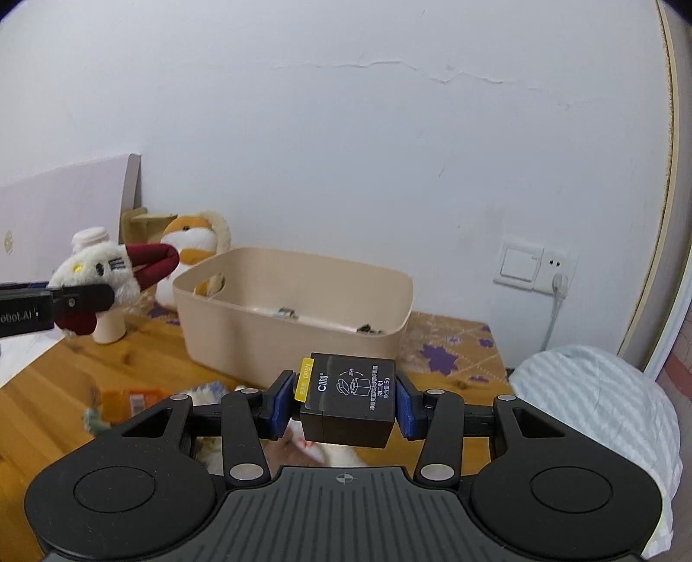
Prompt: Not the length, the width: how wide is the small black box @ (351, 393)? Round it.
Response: Approximately 3 cm.

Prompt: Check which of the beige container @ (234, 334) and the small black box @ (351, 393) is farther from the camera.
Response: The beige container.

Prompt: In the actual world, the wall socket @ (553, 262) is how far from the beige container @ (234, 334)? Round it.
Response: Approximately 57 cm.

